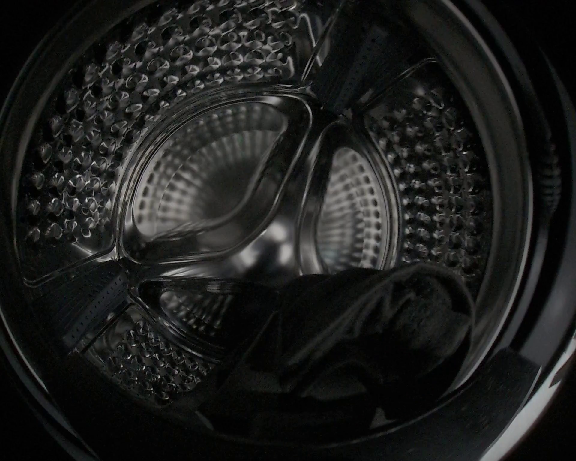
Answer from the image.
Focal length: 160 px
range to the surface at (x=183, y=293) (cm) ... 21.7
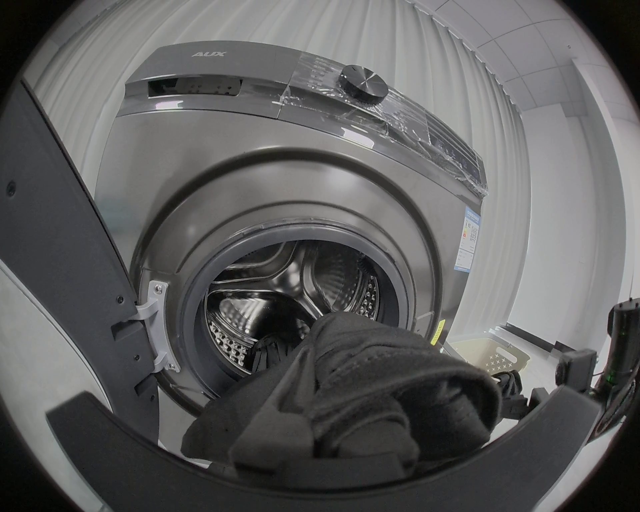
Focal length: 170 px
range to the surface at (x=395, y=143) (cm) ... 17.6
